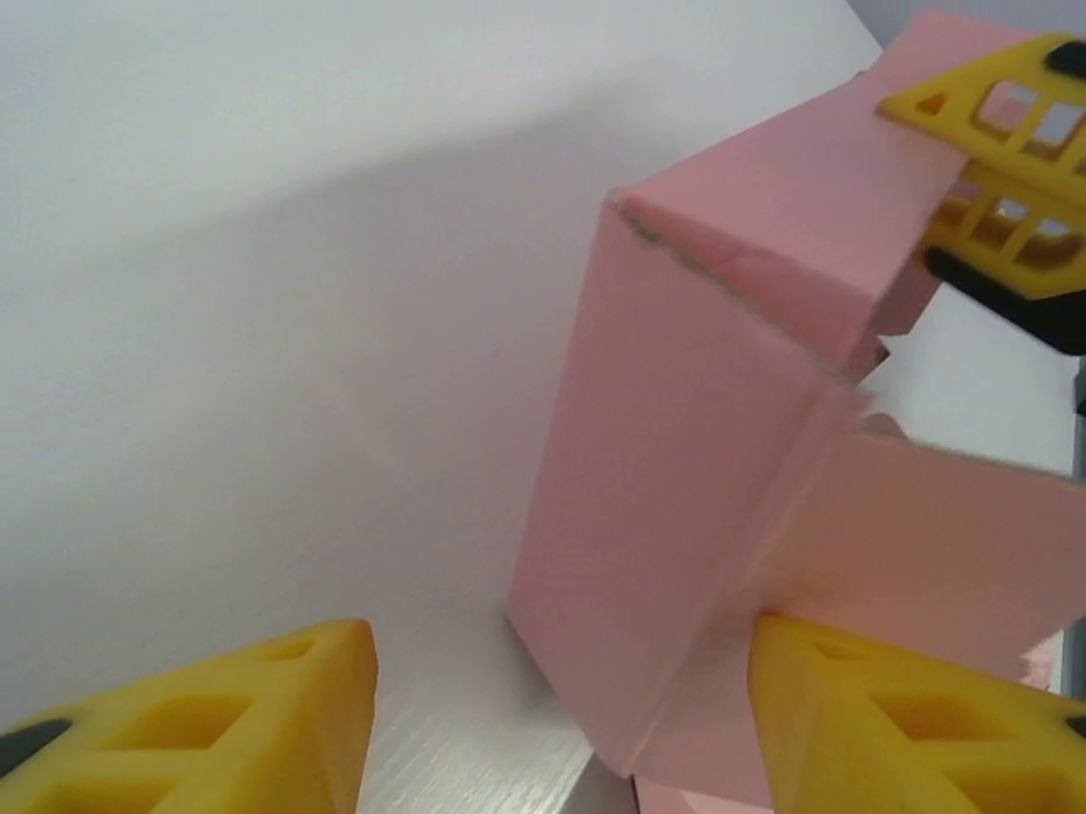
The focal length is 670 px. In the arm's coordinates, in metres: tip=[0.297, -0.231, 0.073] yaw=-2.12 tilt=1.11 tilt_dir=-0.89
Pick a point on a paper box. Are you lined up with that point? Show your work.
Paper box: at (679, 458)
Going straight down, the gripper lands at: (398, 698)
Offset right in the image ≈ 0.002 m
Offset up in the image ≈ 0.020 m
Image right, in the arm's axes = (cos(yaw), sin(yaw)) = (cos(-2.12), sin(-2.12)) = (-0.522, -0.853)
Image up, in the arm's axes = (-sin(yaw), cos(yaw)) = (0.853, -0.522)
Move = offset right · image right + offset up · image up = 0.002 · (-0.522, -0.853) + 0.020 · (0.853, -0.522) = (0.016, -0.012) m
Goal = tip + move = (0.297, -0.231) + (0.016, -0.012) = (0.313, -0.243) m
Length of the move = √(0.016² + (-0.012)²) = 0.02000 m
Lined up (within 0.02 m)? 0.02000 ≥ 0.02, so no
